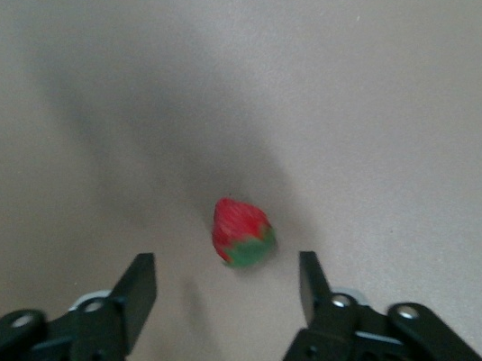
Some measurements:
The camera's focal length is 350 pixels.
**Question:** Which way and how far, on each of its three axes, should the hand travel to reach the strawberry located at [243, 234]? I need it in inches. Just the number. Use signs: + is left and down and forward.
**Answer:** (-0.3, -0.7, +0.2)

